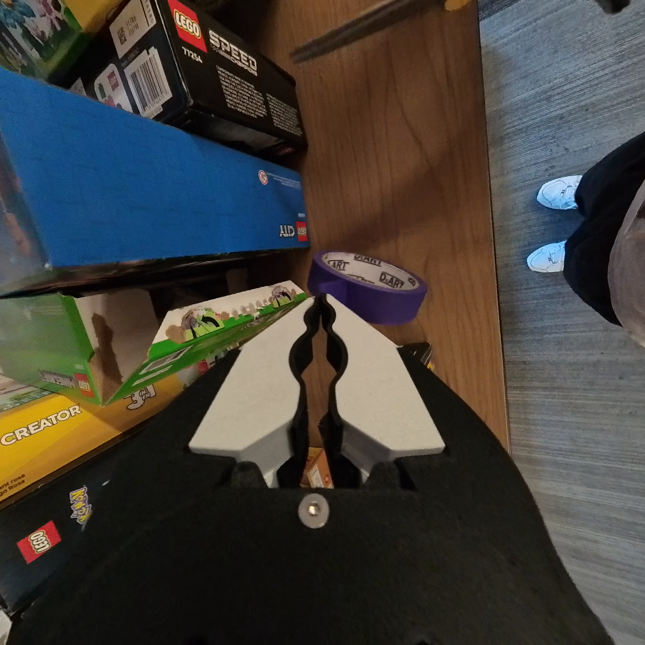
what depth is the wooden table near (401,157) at roughly 23.4 cm
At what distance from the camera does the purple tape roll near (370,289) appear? roughly 16.9 cm
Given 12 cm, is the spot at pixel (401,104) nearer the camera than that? no
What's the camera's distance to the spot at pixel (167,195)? roughly 15.6 cm
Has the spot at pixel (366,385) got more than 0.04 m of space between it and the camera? yes
